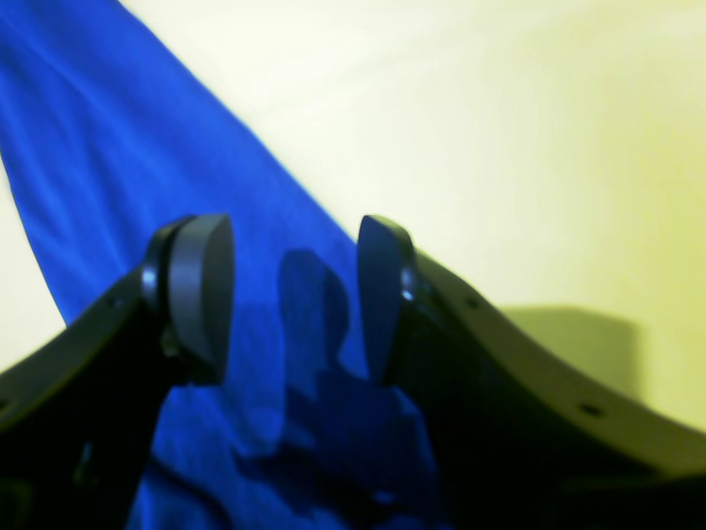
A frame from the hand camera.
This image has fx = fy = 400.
**How far does the camera sit from pixel 315,507 (centimetres)? Roughly is fine. Number only.**
16

**At what distance from the camera does pixel 242,419 appear (centimetres)? Roughly is fine. Number only.**
17

**Give me the depth of pixel 96,350. [centimetres] Roughly is fine. Number only.**
6

**Roughly how far is pixel 306,58 from pixel 621,100 in the actual scene (centimetres)? Roughly is fine. Number only.**
11

